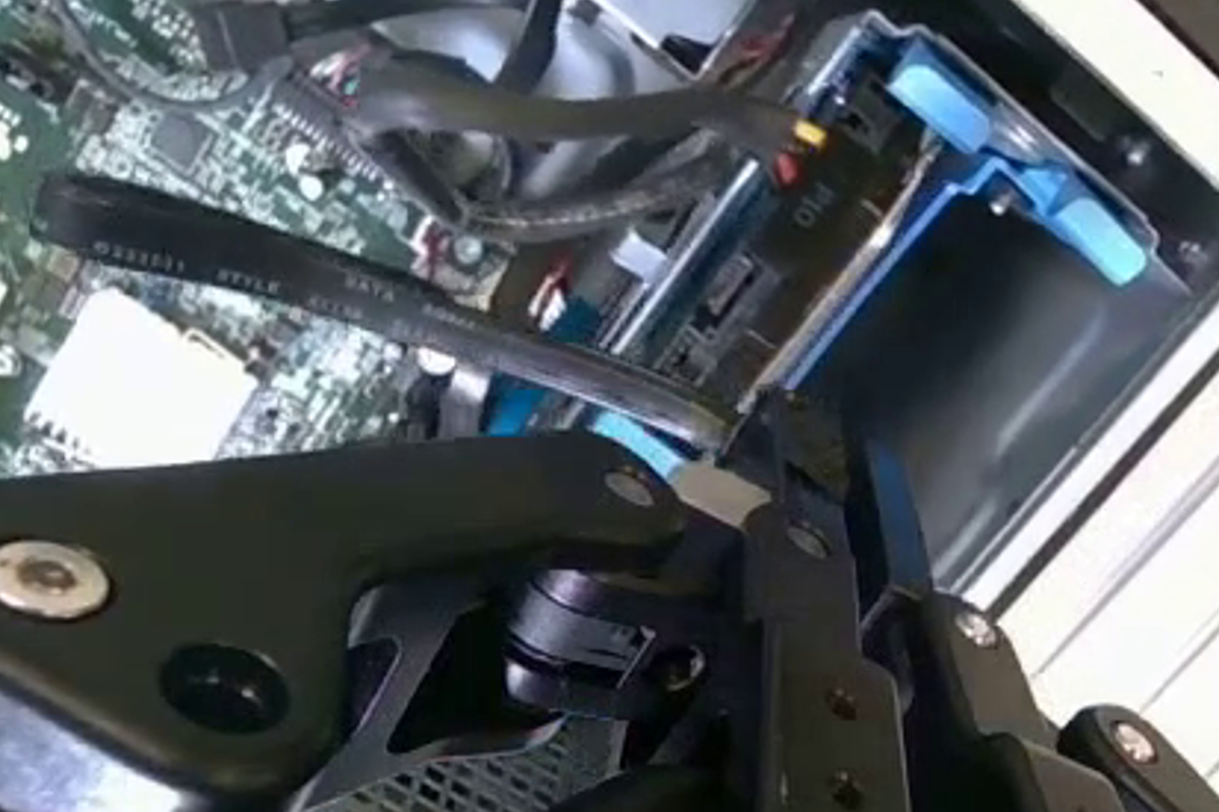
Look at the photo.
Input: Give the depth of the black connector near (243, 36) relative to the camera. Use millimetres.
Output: 260 millimetres
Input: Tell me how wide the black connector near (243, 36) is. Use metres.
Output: 0.02 metres
